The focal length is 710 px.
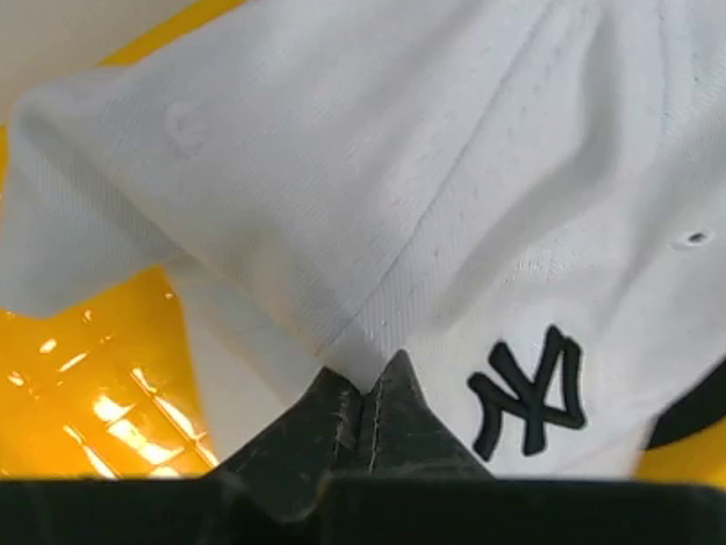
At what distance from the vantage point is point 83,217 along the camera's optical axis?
15.5cm

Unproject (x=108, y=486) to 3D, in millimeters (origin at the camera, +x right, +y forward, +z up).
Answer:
(-13, 35, -11)

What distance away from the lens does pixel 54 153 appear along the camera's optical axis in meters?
0.15

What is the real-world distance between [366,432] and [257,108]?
0.07 m

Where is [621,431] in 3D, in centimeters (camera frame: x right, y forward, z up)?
(7.0, 18.6, -4.3)

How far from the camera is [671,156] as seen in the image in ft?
0.54

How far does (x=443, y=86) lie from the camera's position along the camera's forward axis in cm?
14.3

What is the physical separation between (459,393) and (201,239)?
0.07m

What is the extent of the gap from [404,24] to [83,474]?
206 millimetres

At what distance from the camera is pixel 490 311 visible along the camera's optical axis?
0.530ft

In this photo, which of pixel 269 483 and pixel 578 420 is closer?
pixel 269 483

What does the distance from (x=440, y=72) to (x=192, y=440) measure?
0.18 metres

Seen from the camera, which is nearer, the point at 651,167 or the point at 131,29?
the point at 651,167

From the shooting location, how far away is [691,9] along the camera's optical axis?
16.2 centimetres

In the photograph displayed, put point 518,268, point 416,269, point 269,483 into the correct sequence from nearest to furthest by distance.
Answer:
point 269,483 < point 416,269 < point 518,268

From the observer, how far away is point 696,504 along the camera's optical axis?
33mm

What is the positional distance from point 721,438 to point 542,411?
0.15 metres

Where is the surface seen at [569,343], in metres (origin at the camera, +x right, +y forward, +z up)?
(0.051, 0.172, -0.018)

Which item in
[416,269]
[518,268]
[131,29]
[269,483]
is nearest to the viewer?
[269,483]

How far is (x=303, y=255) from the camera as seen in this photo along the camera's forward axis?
13.8cm

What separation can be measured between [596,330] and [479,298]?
0.122 feet

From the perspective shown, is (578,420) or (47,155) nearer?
(47,155)

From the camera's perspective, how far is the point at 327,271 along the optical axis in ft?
0.45
